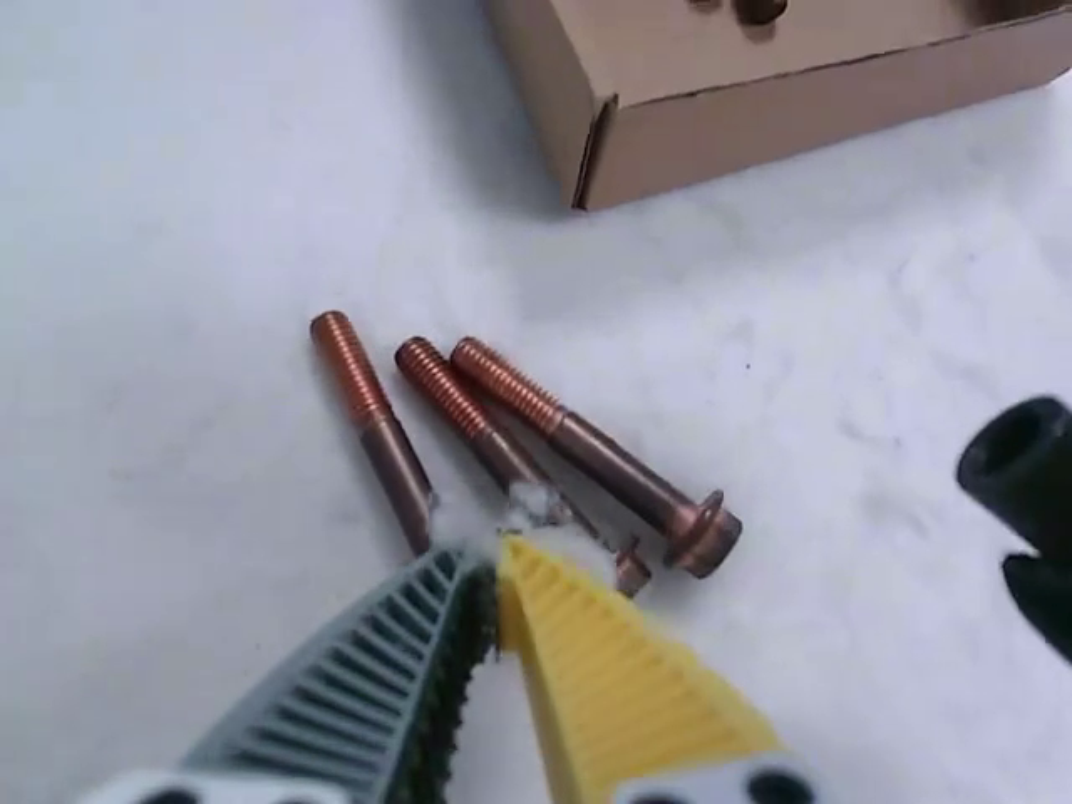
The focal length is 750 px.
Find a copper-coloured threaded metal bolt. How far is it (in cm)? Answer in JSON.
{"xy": [386, 443], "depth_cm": 16.4}
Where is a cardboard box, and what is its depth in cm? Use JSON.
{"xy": [801, 91], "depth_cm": 17.2}
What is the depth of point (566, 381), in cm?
18.0
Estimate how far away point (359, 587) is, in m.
0.164
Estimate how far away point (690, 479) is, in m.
0.177
